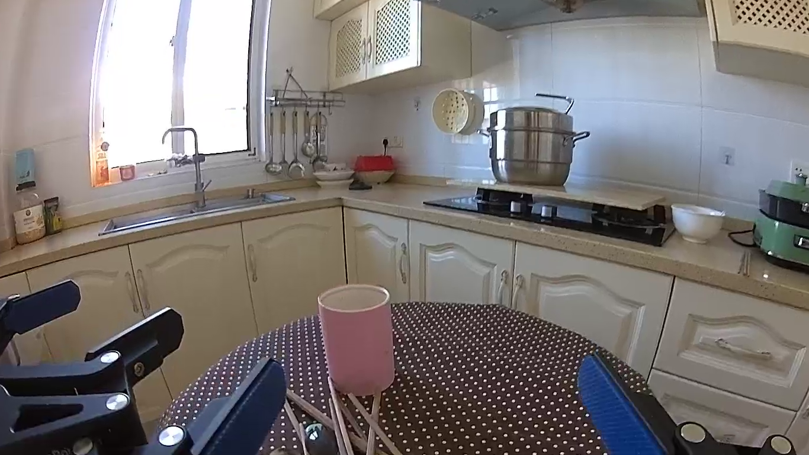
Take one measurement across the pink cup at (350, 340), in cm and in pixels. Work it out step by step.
Physical span ≈ 7.5 cm
Endpoints: (325, 342), (392, 337)
Span in pixels = √((392 - 325)² + (342 - 337)²) = 67 px
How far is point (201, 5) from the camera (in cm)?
128.9
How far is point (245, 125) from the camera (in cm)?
167.9
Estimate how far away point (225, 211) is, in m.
1.15
